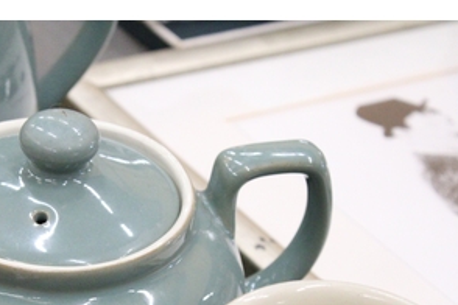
The real-world width of the teapot handle at (262, 167) is close to 5 cm.
